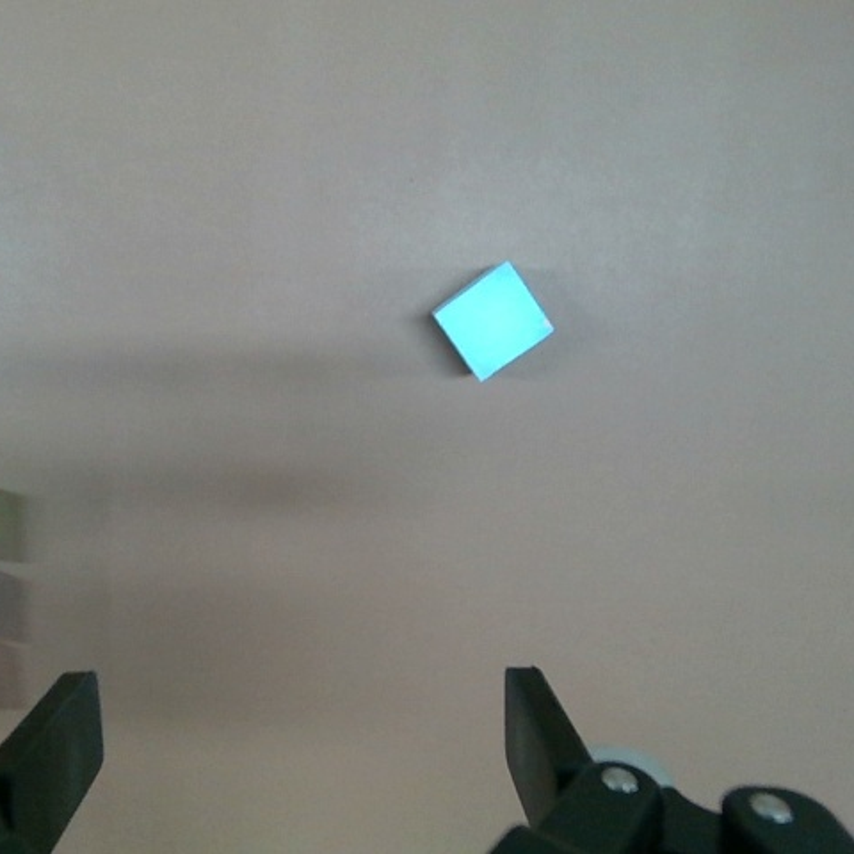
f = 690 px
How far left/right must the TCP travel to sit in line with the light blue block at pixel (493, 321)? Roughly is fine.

11 cm to the right

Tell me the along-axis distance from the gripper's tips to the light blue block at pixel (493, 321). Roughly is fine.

32 cm

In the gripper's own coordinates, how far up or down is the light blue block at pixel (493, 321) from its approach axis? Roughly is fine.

10 cm up

